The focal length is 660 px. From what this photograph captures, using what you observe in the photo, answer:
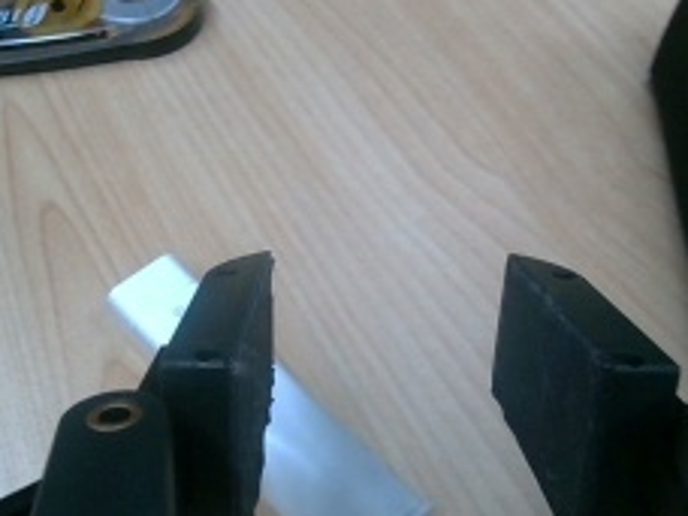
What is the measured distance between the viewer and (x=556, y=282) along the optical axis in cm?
9.0

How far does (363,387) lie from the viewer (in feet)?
0.551

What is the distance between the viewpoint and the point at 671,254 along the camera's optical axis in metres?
0.199

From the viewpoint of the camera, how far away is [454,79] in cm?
23.9

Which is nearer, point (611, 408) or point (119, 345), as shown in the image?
point (611, 408)

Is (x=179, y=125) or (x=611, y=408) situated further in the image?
(x=179, y=125)

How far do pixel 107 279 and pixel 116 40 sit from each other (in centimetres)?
9.3

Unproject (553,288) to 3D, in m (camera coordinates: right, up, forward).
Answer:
(0.028, -0.004, 0.089)

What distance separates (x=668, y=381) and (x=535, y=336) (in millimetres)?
19

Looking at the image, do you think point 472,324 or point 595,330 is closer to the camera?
point 595,330

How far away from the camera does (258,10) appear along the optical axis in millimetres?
256

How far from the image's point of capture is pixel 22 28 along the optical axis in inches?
8.73

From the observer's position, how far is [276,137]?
0.217 metres

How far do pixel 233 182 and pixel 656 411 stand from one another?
0.155m

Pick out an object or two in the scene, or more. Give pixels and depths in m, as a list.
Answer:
- tube [318,463]: 0.134 m

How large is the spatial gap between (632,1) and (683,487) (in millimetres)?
257

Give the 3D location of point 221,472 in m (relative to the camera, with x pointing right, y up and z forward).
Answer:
(-0.014, -0.024, 0.072)

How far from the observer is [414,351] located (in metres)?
0.175
